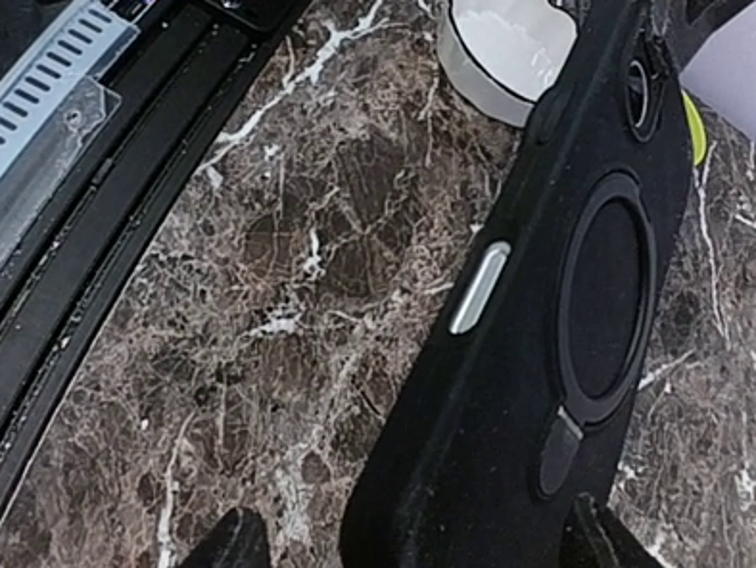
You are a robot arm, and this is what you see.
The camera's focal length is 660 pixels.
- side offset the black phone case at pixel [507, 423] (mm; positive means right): 15
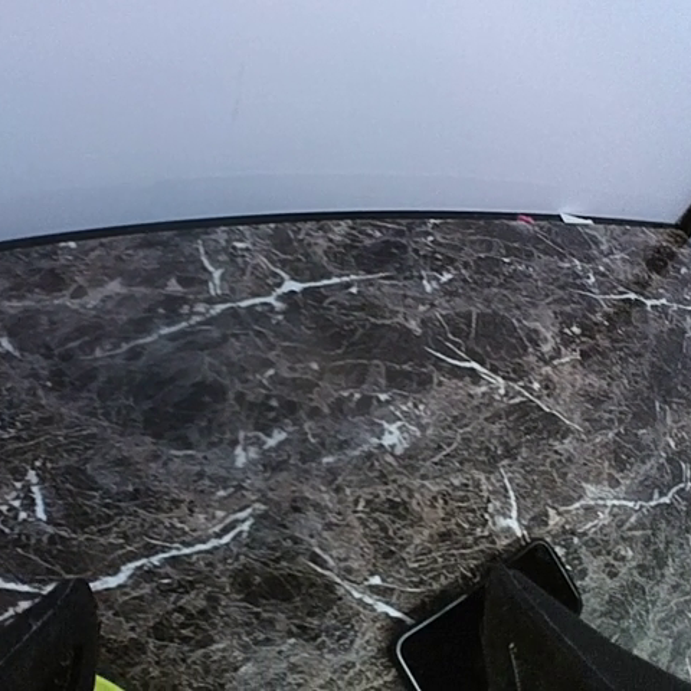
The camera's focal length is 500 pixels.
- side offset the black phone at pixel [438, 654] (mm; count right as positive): 99
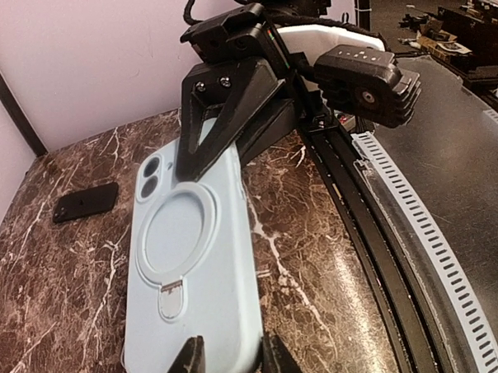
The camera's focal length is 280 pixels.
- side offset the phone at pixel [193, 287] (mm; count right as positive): -17
